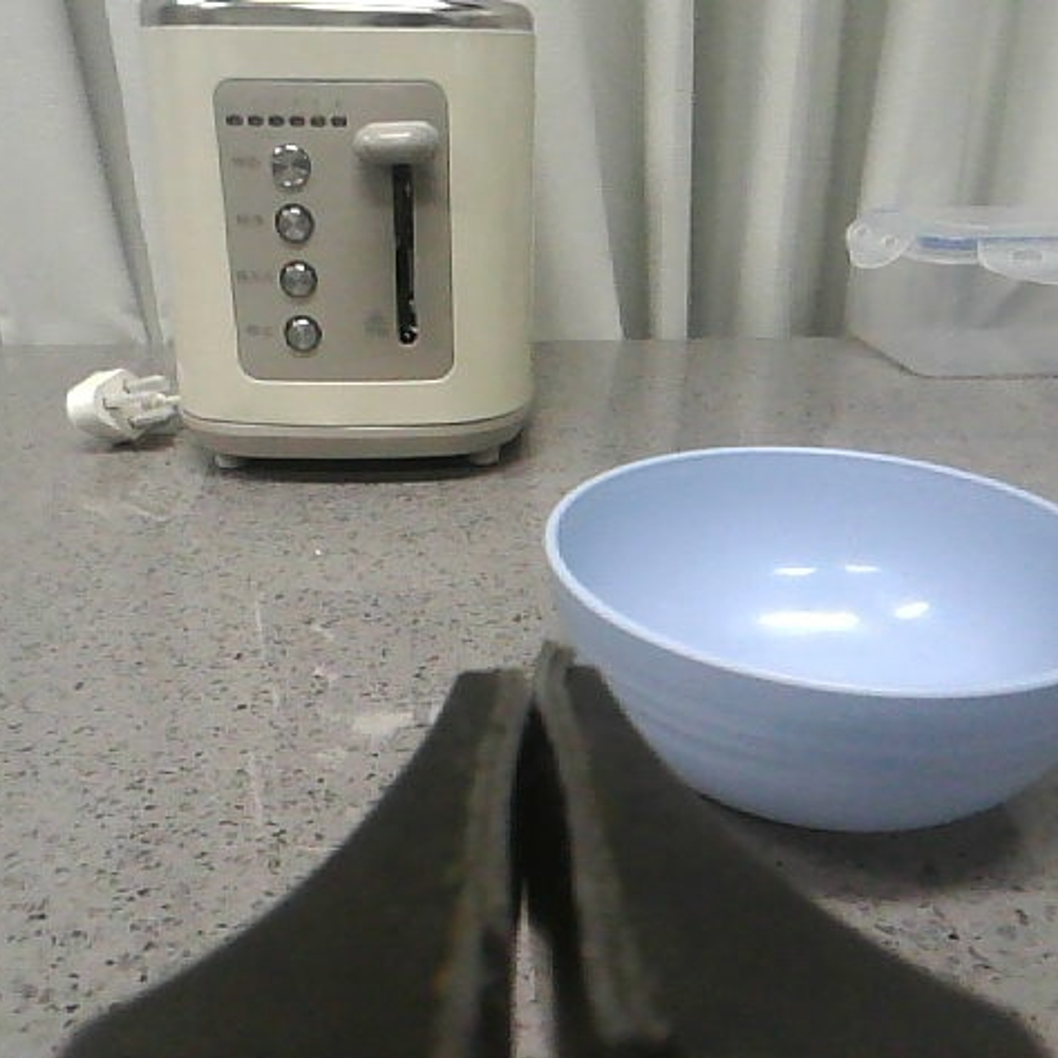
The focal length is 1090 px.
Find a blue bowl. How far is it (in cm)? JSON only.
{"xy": [860, 643], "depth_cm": 30.9}
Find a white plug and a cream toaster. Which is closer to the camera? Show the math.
White plug: at (117, 403), depth ≈ 47.7 cm
Cream toaster: at (347, 139), depth ≈ 39.7 cm
Depths: 39.7 < 47.7
Closer to the camera: cream toaster
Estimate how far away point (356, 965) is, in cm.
6.5
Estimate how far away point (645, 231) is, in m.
0.689
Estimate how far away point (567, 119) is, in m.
0.646
